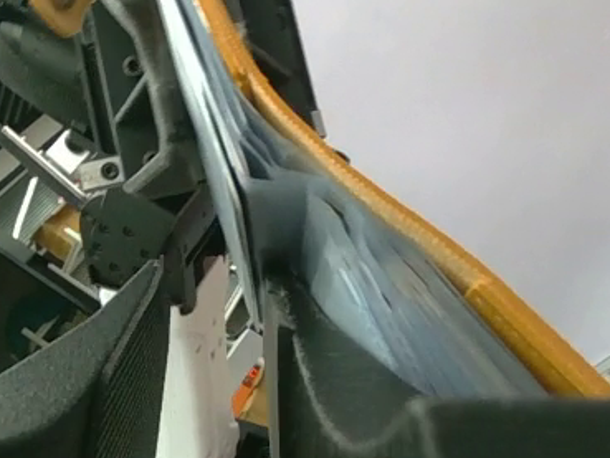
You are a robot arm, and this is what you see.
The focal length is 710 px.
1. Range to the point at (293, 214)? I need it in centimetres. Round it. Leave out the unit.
13
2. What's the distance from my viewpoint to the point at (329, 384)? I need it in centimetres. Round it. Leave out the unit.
9
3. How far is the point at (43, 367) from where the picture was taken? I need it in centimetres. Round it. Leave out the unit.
9
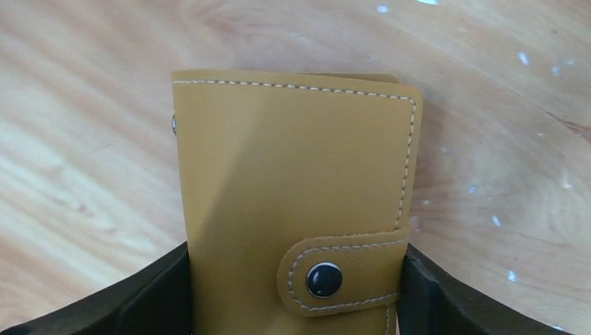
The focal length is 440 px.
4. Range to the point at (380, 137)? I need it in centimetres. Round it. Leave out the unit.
11
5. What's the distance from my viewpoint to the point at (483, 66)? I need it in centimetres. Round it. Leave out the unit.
14
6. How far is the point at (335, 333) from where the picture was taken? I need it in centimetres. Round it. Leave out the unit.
12
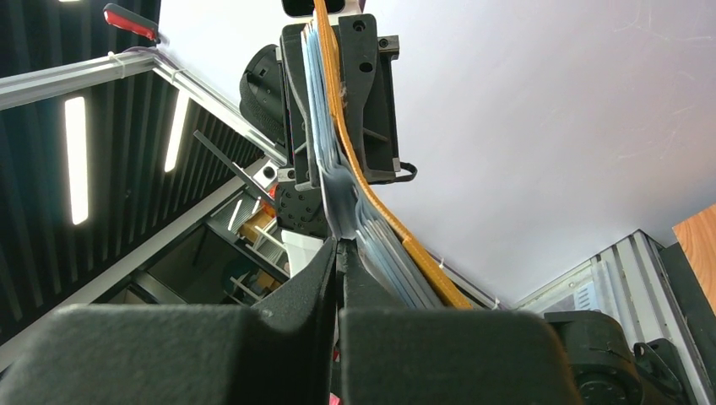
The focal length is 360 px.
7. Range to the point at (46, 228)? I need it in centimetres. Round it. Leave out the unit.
272
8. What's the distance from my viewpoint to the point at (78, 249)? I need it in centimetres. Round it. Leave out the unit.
316
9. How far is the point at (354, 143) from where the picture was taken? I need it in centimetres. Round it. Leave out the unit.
17
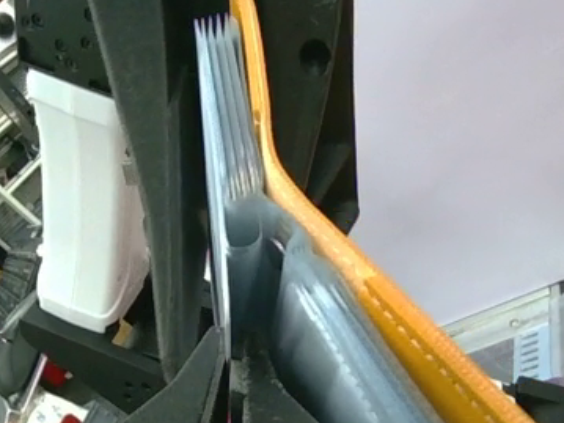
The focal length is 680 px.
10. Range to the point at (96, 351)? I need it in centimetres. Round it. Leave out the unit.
42
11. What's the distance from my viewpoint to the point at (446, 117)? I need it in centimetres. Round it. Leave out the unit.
65
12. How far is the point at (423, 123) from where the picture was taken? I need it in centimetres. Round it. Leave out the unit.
66
